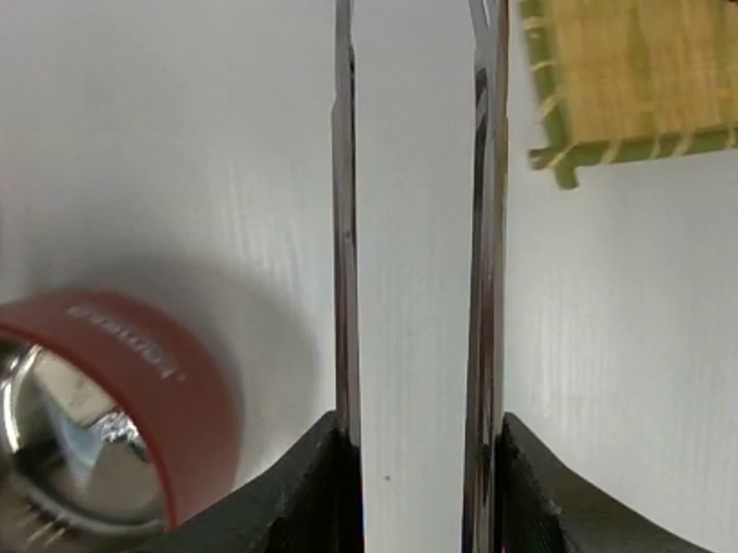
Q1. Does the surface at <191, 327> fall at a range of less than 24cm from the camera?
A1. No.

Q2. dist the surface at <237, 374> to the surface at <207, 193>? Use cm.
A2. 8.8cm.

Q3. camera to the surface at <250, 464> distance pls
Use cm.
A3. 35.5cm.

